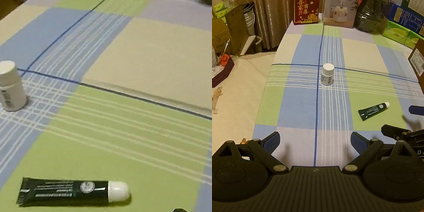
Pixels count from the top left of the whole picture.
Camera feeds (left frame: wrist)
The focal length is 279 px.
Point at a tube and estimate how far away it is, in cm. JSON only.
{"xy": [74, 192], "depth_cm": 19.5}
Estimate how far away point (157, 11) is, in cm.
38.4
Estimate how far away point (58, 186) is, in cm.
20.1
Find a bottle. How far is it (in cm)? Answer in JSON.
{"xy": [8, 91], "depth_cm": 26.1}
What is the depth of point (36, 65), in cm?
32.4
